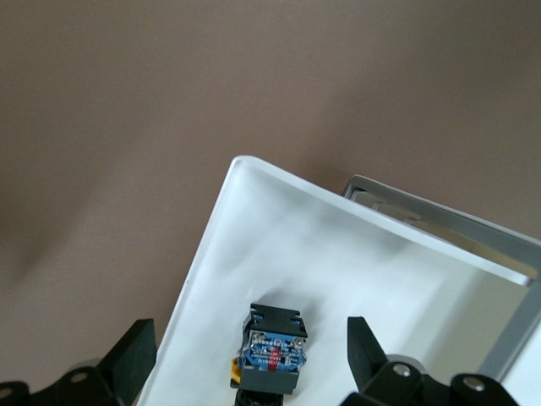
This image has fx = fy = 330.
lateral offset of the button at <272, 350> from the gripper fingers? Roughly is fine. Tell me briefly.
Looks like 11 mm right.
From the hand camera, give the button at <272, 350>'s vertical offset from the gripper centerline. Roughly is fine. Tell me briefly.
Estimate: 27 mm down.
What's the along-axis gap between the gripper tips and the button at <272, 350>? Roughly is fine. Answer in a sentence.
I'd say 20 mm.
